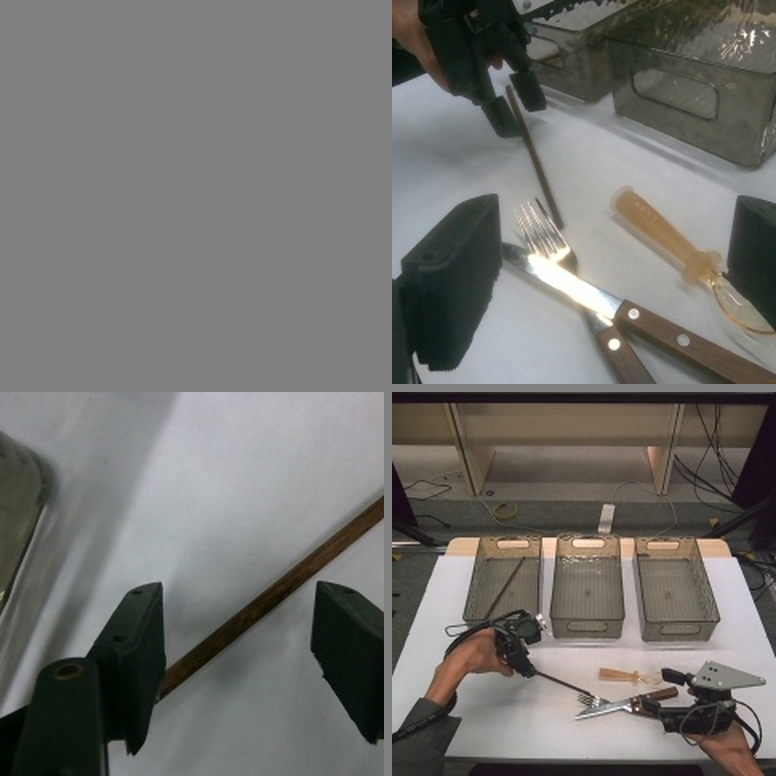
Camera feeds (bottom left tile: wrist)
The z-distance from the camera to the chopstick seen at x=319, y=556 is 11.4 centimeters.
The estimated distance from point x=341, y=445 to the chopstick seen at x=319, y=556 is 3.6 centimeters.
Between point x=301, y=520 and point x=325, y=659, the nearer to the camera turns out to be point x=325, y=659.
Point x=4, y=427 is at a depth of 11.5 centimeters.
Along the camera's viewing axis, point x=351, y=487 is 11.1 centimeters out.
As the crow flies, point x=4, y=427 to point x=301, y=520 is 10.1 centimeters.
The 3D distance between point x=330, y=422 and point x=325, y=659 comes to 7.5 centimeters.
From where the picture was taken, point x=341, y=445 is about 11.0 centimeters away.
